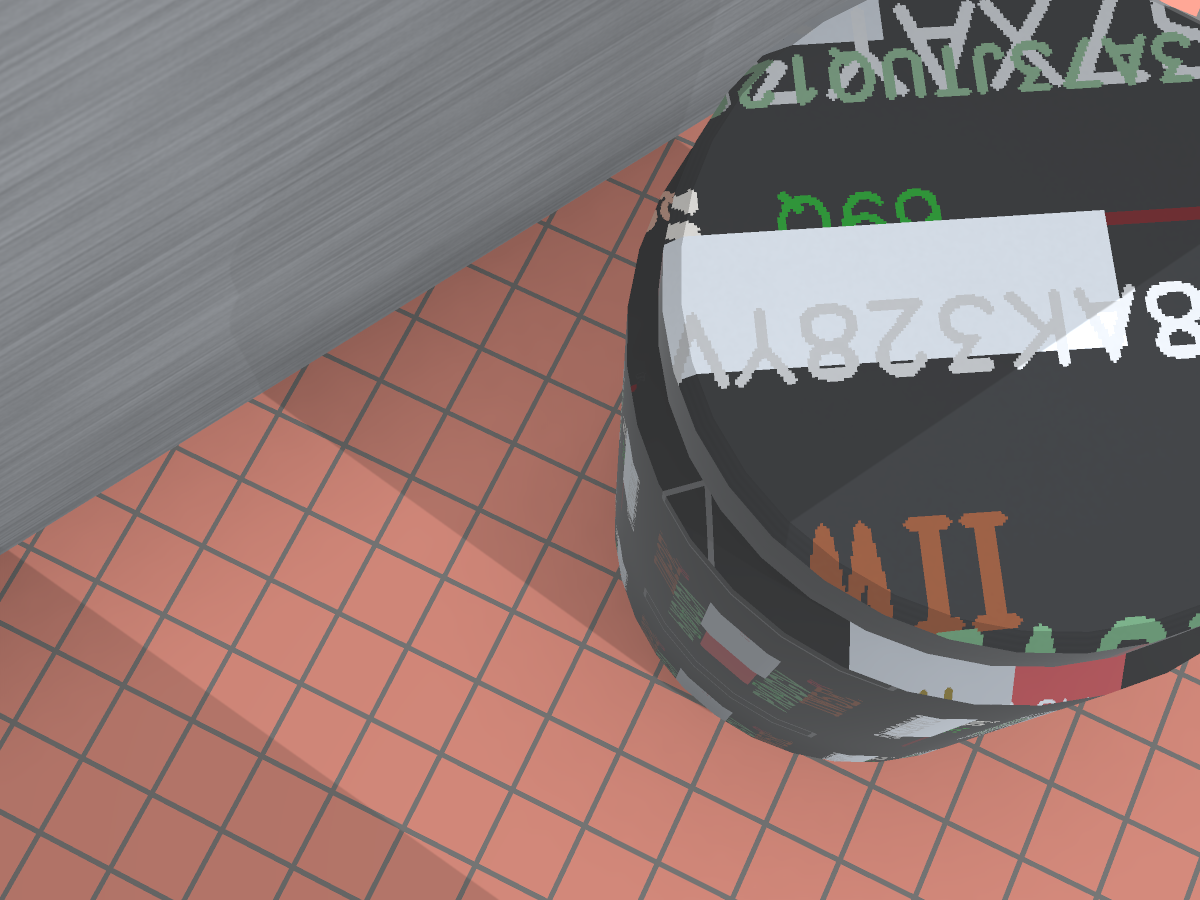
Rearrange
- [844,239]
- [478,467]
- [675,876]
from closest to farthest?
1. [844,239]
2. [675,876]
3. [478,467]

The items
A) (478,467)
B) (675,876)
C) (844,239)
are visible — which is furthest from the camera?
(478,467)

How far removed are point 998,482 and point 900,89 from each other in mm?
48

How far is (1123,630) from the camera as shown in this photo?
0.155 metres

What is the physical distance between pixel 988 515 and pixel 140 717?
0.181m

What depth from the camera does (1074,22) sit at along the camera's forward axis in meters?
0.174

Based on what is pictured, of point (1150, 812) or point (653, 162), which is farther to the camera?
point (653, 162)

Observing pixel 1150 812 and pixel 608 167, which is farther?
pixel 608 167

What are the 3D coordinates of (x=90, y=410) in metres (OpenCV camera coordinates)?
(-0.085, -0.007, 0.246)

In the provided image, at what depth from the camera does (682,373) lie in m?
0.163

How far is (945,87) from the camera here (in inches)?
6.74

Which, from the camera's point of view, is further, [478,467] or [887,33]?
[478,467]

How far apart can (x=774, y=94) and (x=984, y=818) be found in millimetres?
158

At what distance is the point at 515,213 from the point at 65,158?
0.415 feet

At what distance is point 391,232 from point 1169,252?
0.136 meters

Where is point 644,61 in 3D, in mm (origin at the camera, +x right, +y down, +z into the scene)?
(8, -68, 258)

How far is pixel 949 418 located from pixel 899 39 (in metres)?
0.046

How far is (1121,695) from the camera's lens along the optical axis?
11.01 inches

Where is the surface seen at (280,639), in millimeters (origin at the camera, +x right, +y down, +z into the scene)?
(-61, 36, 282)

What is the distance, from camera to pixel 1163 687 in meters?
0.280

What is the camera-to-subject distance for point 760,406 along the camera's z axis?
6.33 inches

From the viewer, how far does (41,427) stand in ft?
0.785

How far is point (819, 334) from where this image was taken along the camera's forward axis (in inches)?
6.42
